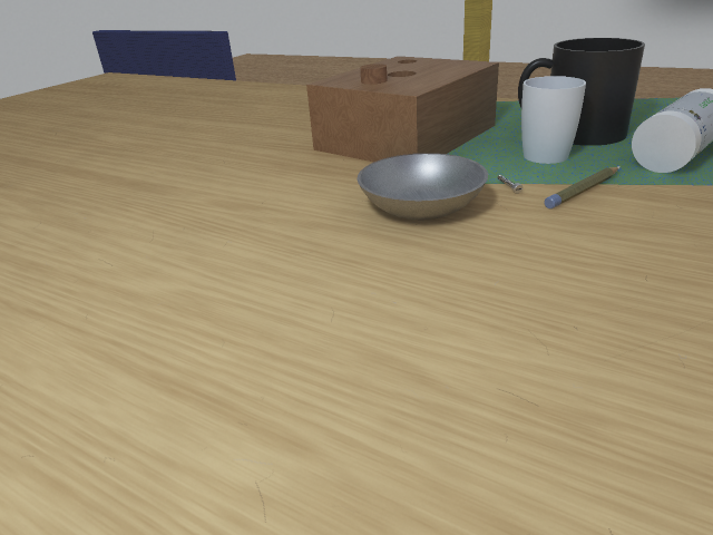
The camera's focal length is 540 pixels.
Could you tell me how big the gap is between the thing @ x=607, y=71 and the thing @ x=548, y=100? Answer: 21 millimeters
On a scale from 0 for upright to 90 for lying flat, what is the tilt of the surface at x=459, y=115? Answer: 0 degrees
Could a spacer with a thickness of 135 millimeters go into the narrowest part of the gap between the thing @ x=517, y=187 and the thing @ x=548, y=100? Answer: no
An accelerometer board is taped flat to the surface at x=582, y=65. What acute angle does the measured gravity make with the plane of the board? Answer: 0 degrees
